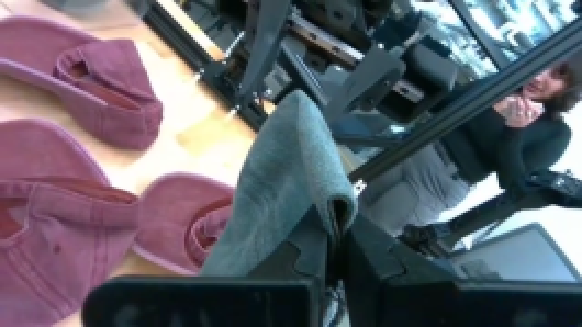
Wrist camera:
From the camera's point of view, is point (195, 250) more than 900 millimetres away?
Nope
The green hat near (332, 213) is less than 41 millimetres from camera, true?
Nope
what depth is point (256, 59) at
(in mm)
197
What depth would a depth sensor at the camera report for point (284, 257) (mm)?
65
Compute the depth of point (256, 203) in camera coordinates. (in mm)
129
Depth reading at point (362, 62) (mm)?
202
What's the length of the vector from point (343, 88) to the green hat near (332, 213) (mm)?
135
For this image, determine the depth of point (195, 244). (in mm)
383
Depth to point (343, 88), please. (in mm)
202
